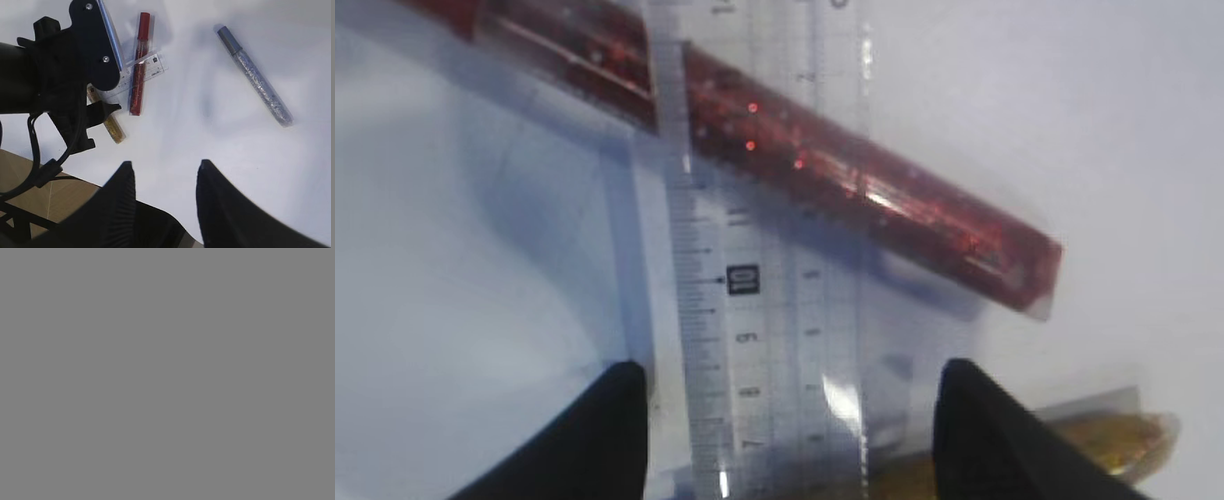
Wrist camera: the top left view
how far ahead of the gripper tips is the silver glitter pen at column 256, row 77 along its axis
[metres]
Around 0.167 metres
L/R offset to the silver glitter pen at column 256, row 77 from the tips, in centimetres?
10.4 centimetres right
